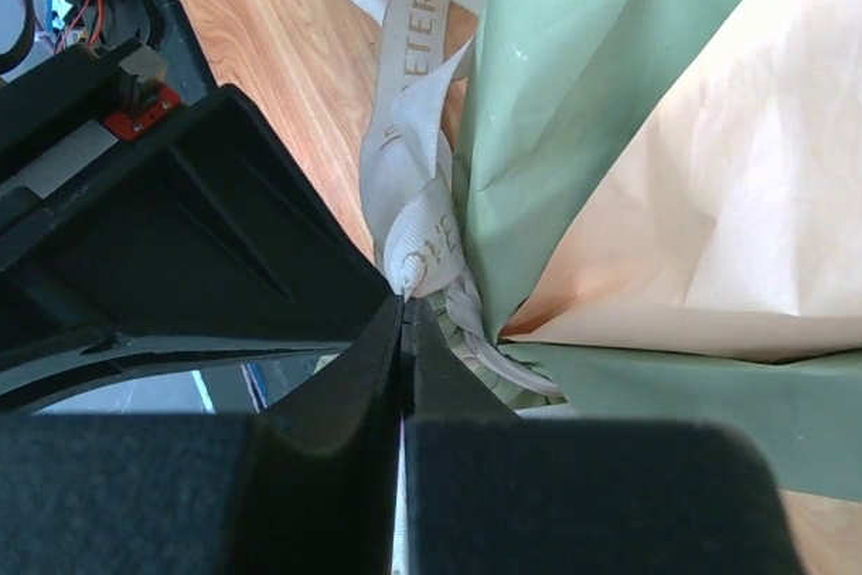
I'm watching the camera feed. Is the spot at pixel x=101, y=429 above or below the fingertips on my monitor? below
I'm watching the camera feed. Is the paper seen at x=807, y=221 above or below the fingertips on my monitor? above
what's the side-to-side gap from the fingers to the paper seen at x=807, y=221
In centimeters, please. right 6.9 cm
